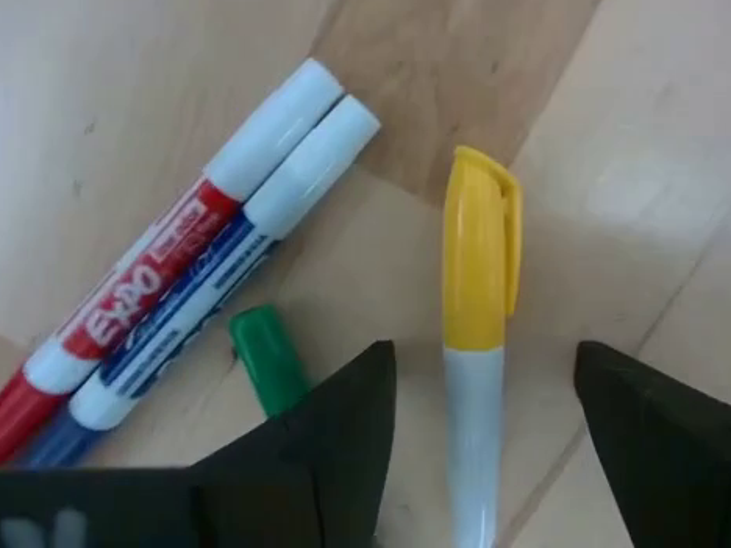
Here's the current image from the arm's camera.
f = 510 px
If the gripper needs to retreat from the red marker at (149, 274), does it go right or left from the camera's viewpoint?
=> right
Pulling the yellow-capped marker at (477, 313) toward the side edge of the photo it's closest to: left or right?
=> right
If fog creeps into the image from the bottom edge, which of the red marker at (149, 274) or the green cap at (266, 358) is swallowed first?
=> the green cap
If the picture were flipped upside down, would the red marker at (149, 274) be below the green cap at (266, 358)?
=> yes
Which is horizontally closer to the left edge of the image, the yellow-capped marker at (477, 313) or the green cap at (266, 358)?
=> the green cap
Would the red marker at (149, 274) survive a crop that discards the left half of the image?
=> no
